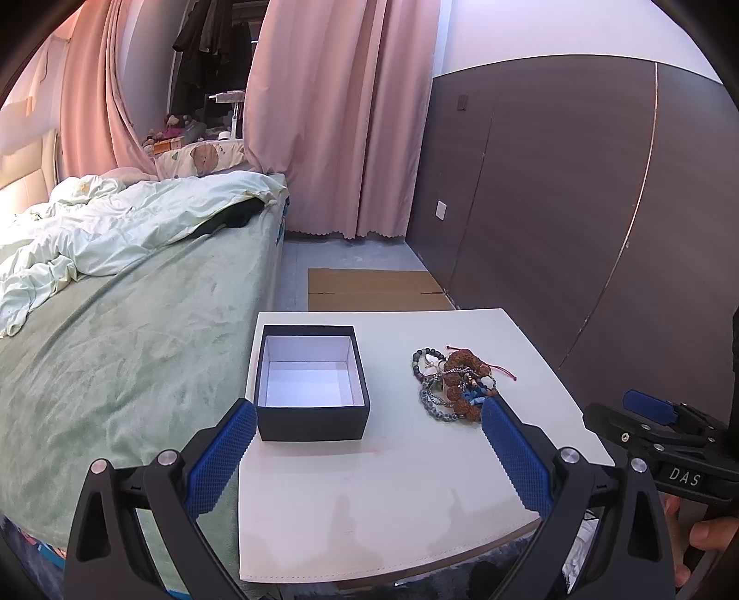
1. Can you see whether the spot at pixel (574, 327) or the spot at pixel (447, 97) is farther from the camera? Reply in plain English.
The spot at pixel (447, 97) is the farther one.
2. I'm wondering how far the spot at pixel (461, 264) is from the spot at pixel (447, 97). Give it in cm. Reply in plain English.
Around 99.2 cm.
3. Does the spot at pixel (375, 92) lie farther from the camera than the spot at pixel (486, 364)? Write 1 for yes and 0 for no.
1
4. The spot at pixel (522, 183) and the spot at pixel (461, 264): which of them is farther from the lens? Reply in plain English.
That would be the spot at pixel (461, 264).
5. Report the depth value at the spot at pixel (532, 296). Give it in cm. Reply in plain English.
The depth is 84.6 cm.
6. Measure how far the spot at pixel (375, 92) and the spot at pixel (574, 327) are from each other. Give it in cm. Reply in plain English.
Looks like 153.3 cm.
